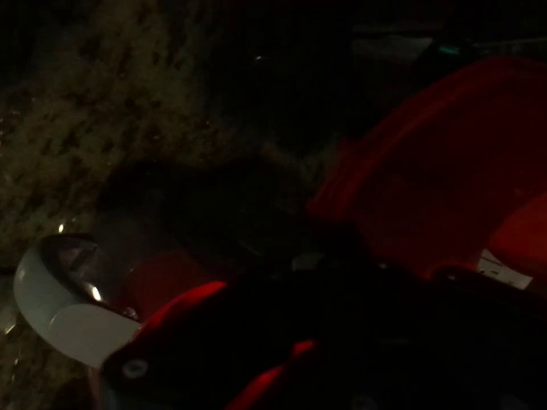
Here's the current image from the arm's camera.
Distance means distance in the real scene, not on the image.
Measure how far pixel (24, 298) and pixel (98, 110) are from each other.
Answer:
roughly 9.4 inches
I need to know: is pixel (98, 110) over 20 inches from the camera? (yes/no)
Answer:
no
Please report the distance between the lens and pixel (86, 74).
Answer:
roughly 16.0 inches
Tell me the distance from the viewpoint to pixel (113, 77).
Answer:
roughly 16.6 inches
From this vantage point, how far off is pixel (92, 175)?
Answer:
roughly 17.1 inches
